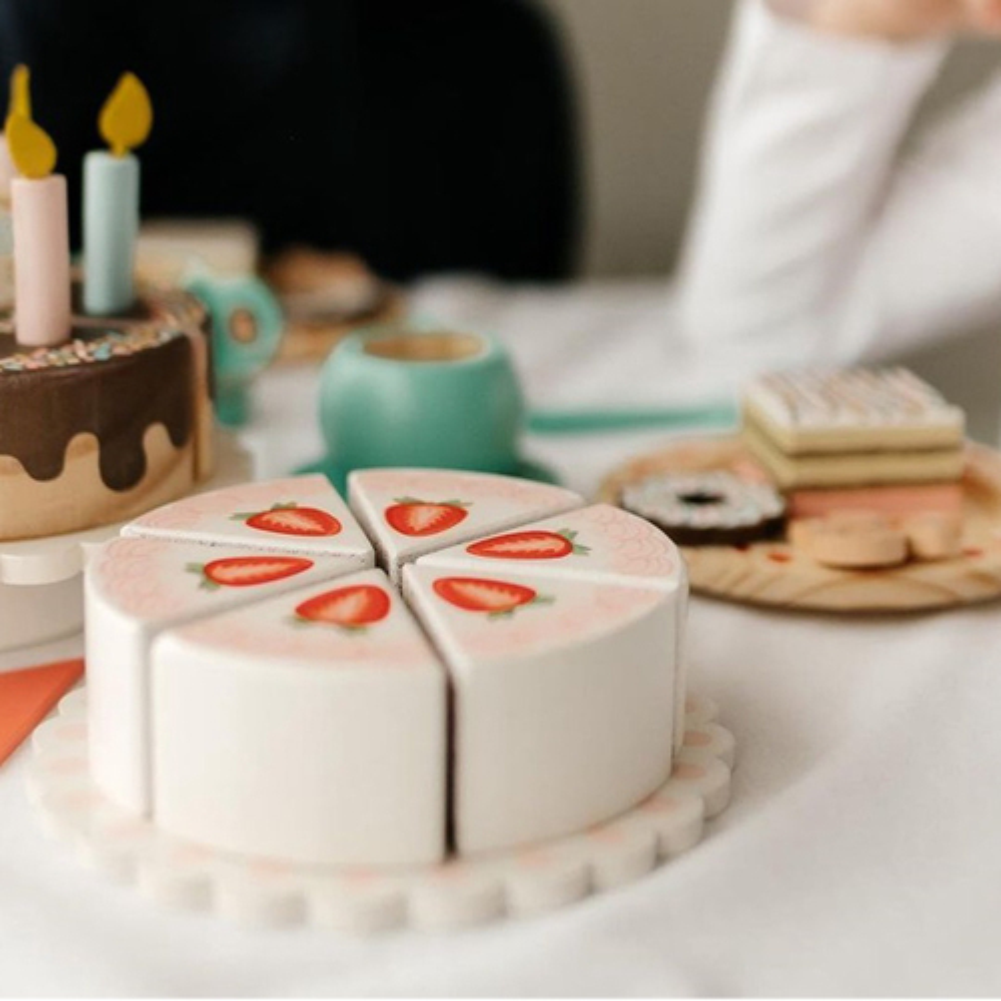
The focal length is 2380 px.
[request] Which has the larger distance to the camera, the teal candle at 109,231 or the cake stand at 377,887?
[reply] teal candle
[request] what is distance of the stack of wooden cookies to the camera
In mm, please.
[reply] 780
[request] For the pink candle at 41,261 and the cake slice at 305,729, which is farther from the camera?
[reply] pink candle
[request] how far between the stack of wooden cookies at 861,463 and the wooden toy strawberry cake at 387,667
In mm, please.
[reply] 271
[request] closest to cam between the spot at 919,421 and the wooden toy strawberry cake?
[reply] wooden toy strawberry cake
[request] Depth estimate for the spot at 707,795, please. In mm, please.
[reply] 608
